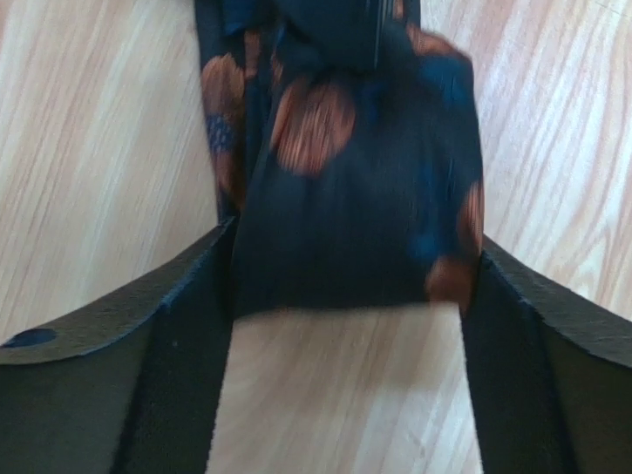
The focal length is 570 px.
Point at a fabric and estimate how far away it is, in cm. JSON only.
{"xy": [348, 150], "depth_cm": 12.1}
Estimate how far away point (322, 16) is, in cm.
12.6
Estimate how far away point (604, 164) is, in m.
0.173
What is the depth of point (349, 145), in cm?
12.2
